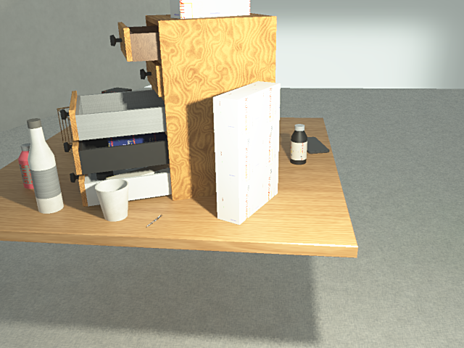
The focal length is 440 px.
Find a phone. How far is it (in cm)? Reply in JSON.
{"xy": [315, 146], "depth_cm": 148.3}
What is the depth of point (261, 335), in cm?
159.5
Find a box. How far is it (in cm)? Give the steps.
Location: (246, 149)
Edge pixels: (246, 85), (246, 218)
Size in pixels = 218 − 85 = 133 px
Actual size ≈ 30.9 cm
Depth = focal length × actual size ÷ size in pixels = 440 × 30.9 ÷ 133 = 102.2 cm
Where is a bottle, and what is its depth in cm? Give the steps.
Location: (43, 170)
Edge pixels: (33, 119), (51, 212)
Size in pixels = √((51 − 33)² + (212 − 119)²) = 95 px
Actual size ≈ 23.4 cm
Depth = focal length × actual size ÷ size in pixels = 440 × 23.4 ÷ 95 = 108.4 cm
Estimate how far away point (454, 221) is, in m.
2.333
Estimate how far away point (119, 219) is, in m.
1.047
